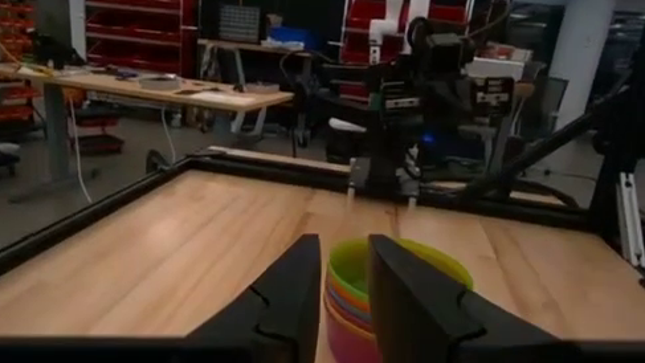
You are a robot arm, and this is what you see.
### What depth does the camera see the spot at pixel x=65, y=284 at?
~40.3 cm

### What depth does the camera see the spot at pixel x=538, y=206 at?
~78.2 cm

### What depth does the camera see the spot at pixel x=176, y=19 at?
~453.3 cm

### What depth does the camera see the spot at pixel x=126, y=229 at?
~52.7 cm

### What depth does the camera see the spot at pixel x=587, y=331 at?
~43.9 cm

